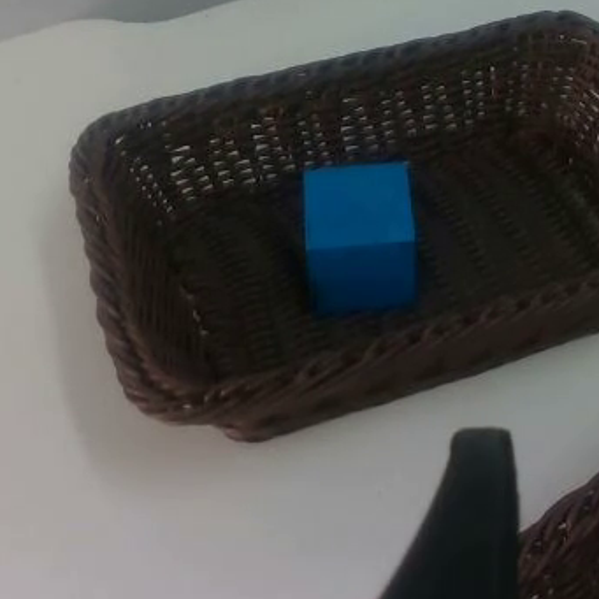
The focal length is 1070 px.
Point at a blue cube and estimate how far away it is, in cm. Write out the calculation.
Location: (359, 236)
Opposite edges: (354, 166), (366, 311)
Size in pixels = √((366 - 354)² + (311 - 166)²) = 145 px
Physical size ≈ 7.0 cm
Distance from the camera = focal length · physical size / size in pixels = 1070 · 7.0 / 145 = 51.7 cm
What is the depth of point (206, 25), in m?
0.698
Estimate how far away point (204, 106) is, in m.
0.541
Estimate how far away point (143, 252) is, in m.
0.503
